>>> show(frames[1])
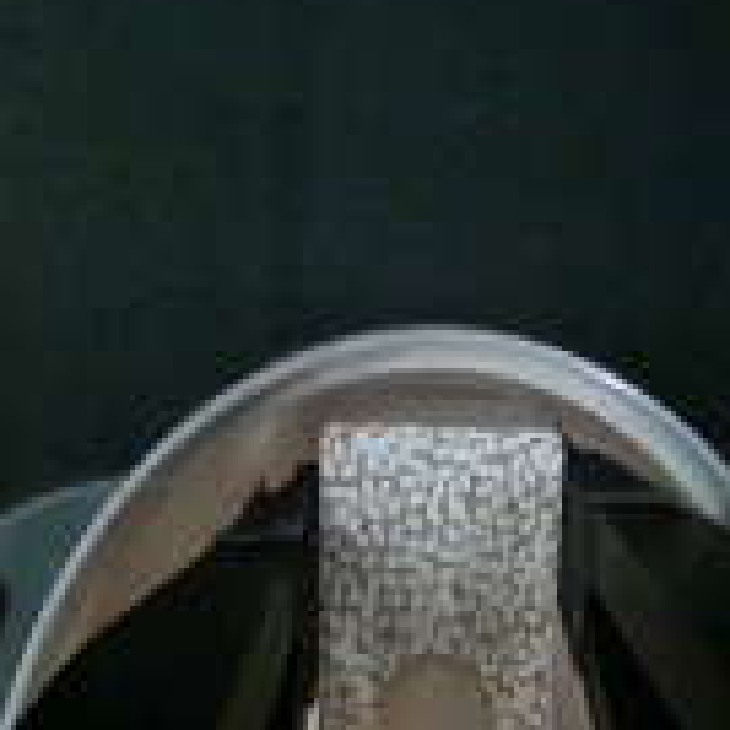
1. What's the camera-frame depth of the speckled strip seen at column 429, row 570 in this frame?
12.4 centimeters
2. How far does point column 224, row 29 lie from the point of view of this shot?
15.4 centimeters
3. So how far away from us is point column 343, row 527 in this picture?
12.4 centimeters
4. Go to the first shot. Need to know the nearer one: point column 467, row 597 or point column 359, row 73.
Point column 467, row 597
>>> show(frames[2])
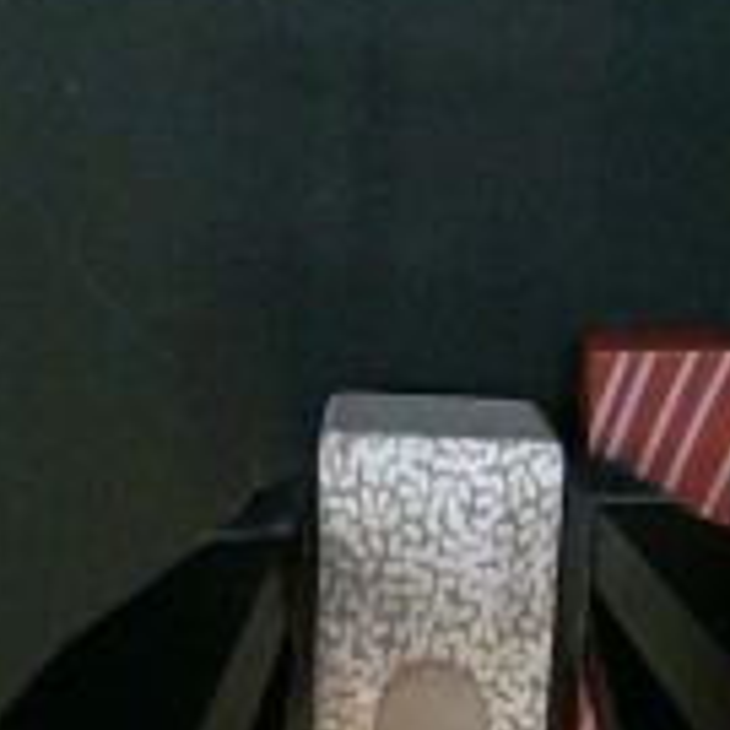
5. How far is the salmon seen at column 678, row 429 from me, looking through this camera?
13.1 centimeters
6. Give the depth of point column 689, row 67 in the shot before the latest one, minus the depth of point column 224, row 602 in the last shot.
5.2 centimeters
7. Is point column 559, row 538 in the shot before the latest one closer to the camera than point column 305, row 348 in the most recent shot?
Yes
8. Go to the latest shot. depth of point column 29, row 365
15.7 centimeters
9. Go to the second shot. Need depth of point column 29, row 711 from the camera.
7.9 centimeters
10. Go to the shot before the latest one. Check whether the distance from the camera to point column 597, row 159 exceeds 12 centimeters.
Yes
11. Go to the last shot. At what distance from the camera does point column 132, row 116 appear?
14.5 centimeters
